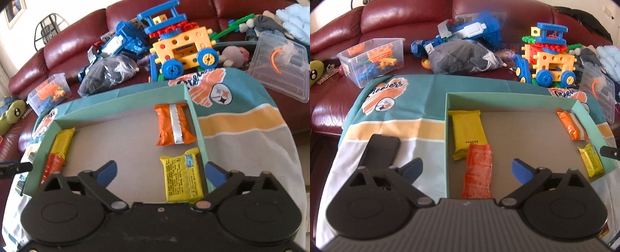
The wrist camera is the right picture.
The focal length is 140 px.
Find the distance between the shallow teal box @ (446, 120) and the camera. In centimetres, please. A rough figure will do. Its depth is about 25 centimetres.
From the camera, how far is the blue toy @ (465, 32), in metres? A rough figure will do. The depth is 0.58 metres.
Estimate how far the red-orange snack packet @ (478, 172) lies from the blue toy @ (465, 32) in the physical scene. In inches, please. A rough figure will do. About 25 inches, straight-line.
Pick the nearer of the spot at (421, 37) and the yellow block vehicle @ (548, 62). Looks like the yellow block vehicle @ (548, 62).
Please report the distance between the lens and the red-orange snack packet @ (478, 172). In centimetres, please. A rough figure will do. I'd estimate 22 centimetres.
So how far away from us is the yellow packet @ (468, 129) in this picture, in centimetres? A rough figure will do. It's roughly 28 centimetres from the lens.
